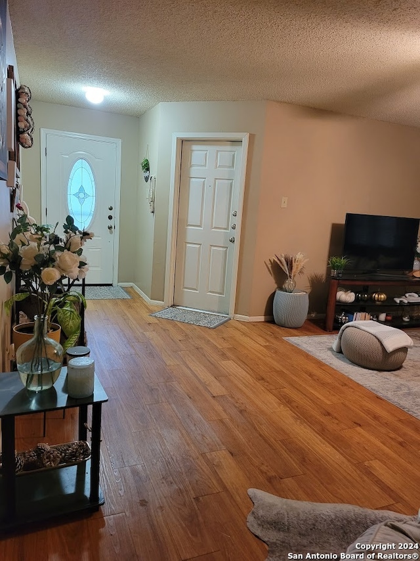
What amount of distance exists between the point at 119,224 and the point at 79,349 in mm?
4053

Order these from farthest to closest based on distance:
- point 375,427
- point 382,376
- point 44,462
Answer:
point 382,376
point 375,427
point 44,462

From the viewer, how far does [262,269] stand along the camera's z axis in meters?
4.25

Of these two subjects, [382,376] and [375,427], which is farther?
[382,376]

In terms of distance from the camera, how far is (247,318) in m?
4.27

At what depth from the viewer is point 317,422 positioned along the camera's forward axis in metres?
2.27

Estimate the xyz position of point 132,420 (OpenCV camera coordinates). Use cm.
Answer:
(-43, 79, 216)

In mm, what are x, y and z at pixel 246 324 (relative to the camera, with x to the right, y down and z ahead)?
(395, 480, 4152)

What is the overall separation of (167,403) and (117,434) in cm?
43

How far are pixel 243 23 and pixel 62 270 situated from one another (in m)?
1.98

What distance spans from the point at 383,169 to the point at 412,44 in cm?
228

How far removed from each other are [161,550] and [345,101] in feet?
13.0

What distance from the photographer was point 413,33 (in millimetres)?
2322

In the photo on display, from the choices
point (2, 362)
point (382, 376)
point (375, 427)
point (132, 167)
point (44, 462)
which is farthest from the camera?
point (132, 167)

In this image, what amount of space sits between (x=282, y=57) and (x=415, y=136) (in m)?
2.70

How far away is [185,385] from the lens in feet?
8.58

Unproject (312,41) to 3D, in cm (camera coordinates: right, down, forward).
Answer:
(67, -157, 252)

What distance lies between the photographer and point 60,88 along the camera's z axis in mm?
4137

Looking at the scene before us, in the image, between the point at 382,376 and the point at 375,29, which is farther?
the point at 382,376

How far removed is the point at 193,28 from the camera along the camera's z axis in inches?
96.8

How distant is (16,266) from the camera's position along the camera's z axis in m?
1.31

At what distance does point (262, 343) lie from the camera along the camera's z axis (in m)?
3.61

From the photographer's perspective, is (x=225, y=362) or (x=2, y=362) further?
(x=225, y=362)
